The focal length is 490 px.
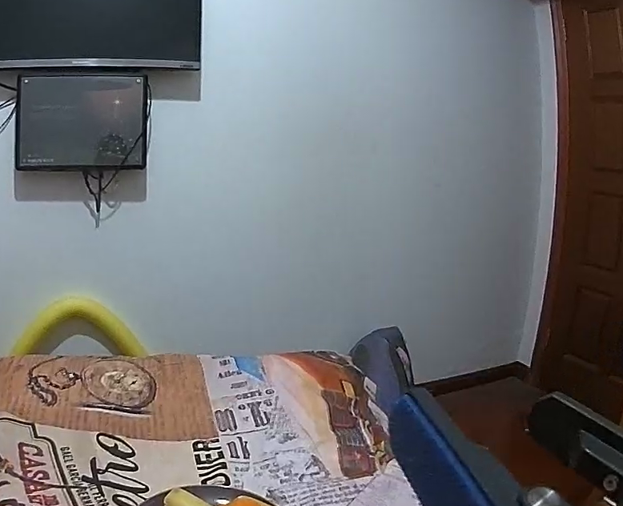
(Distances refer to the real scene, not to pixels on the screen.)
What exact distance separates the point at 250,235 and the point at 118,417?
1014 mm

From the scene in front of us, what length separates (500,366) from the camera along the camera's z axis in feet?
7.795

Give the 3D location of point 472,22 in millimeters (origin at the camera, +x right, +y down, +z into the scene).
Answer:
(766, -992, 1940)

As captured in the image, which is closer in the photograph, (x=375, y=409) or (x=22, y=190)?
(x=375, y=409)

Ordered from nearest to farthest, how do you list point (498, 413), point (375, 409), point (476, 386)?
1. point (375, 409)
2. point (498, 413)
3. point (476, 386)

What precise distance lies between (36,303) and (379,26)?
1.574 meters

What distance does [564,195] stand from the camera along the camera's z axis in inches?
84.10

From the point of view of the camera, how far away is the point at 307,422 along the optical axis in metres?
0.739

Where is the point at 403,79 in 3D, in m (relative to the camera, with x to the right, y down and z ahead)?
(0.379, -0.658, 1.815)

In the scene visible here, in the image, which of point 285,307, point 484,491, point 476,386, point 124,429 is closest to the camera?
point 484,491

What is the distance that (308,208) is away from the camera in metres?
1.723

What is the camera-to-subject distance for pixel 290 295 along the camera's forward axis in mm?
1752

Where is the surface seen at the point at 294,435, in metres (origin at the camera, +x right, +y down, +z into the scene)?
(-0.017, 0.275, 0.711)

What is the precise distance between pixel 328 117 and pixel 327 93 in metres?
0.086

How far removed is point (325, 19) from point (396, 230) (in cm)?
82.7

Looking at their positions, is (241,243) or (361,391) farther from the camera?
(241,243)

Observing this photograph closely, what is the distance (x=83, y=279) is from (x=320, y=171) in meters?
0.880

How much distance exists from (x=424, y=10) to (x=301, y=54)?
62.5 cm

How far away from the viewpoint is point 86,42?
1.235 meters

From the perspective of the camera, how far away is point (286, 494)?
580mm

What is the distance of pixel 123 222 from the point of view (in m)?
1.453

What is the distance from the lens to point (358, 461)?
666 millimetres

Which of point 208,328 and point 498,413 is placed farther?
point 498,413
